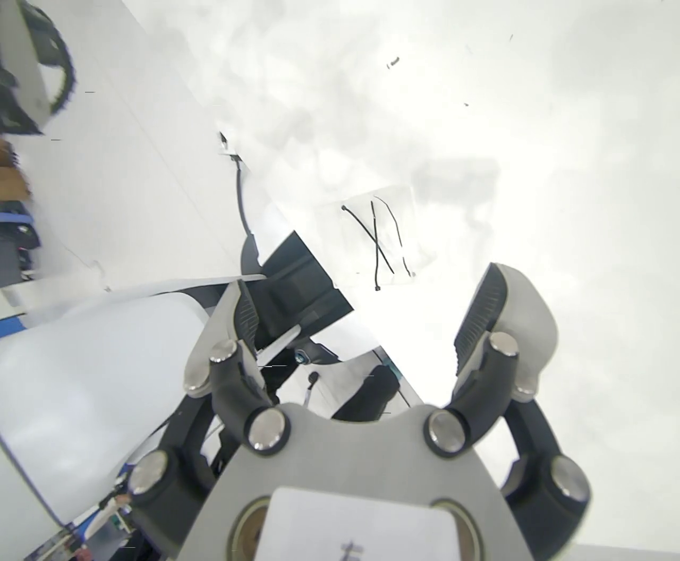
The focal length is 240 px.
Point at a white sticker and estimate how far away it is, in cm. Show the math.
Position in the image: (305, 525)
Edge pixels: (264, 524), (455, 524)
Span in pixels = 455 - 264 = 191 px
Actual span ≈ 3.5 cm
Distance = focal length · actual span / span in pixels = 240 · 3.5 / 191 = 4.4 cm
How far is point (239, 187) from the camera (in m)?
1.28
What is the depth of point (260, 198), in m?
1.23
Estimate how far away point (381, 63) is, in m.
0.22
